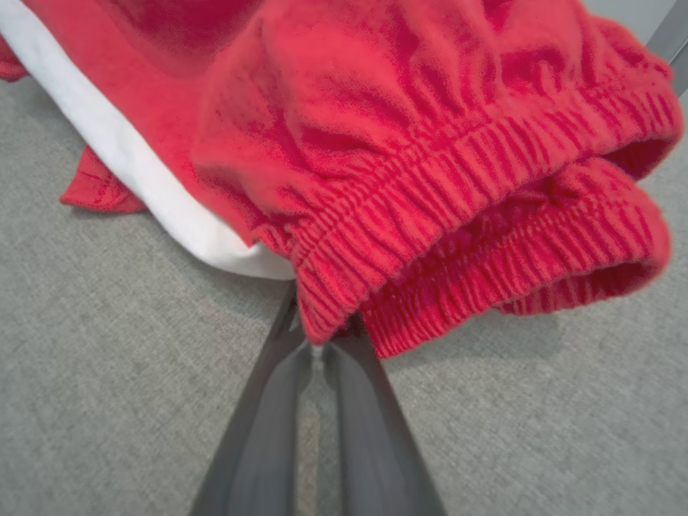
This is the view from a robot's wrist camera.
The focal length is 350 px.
**Depth check: is point (474, 56) in front of point (661, 441) from the camera's point of view? Write 1 for yes and 0 for no.**
1

